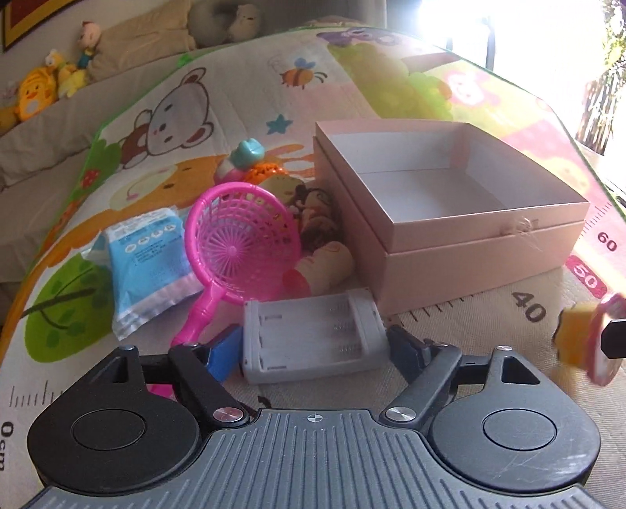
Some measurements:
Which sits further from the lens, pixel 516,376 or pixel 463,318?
Pixel 463,318, by depth.
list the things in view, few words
pink box, pink scoop, blue packet, grey holder, small toys, play mat, sofa, gripper
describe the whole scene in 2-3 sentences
A gripper is in the foreground, with a light grey plastic holder at its fingers. Behind that, an open pink box, a pink scoop with holes, a blue and white packet and several small toys sit on a mat printed with cartoon animals. A beige sofa with cushions and yellow toys is in the background, with bright light coming from the upper right.
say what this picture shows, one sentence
A gripper's view of a colourful cartoon play mat with an open pink box, a pink net-like scoop, a blue and white packet, a grey plastic holder and some small toys on it.
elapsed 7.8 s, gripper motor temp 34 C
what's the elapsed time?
The elapsed time is 7.8 s.
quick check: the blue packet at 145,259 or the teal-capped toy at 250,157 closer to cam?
Closer: the blue packet
